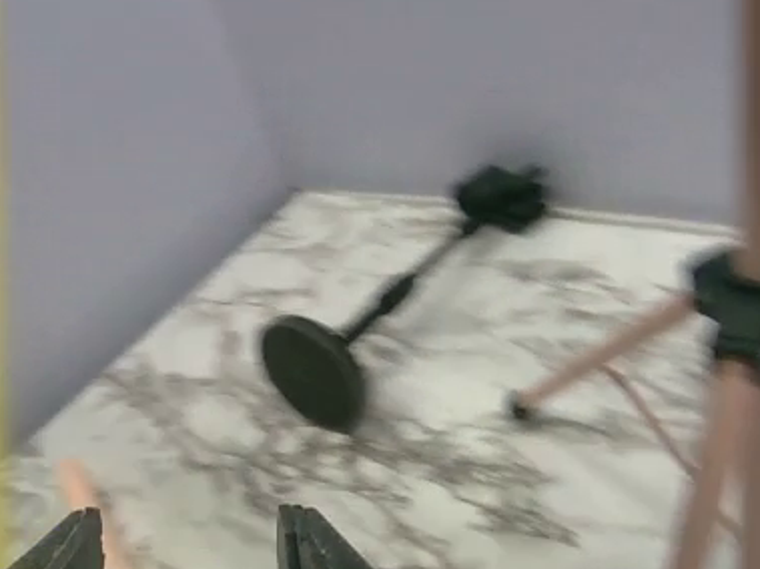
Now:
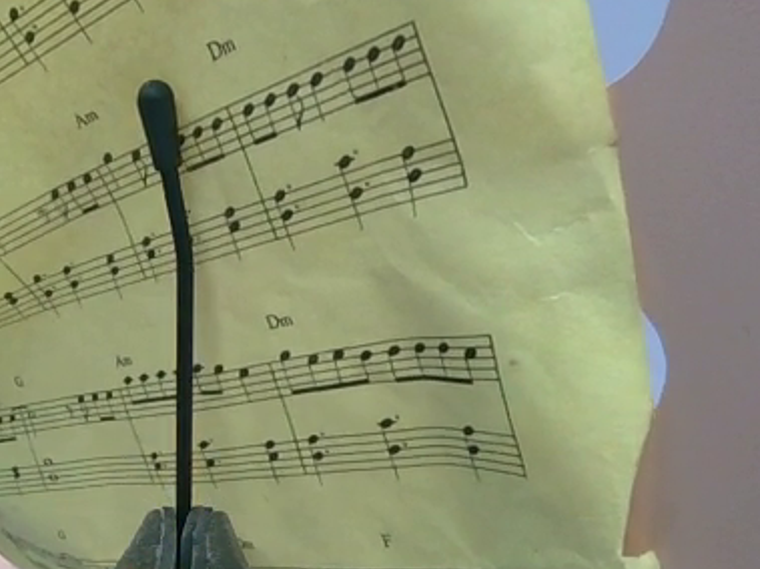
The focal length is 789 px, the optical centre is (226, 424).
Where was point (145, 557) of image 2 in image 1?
on the gripper
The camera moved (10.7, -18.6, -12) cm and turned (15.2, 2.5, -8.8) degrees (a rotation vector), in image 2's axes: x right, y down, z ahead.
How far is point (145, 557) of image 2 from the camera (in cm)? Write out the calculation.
Match in image 1: it moves with the camera, so can't triangulate
Depth ≈ 11.6 cm
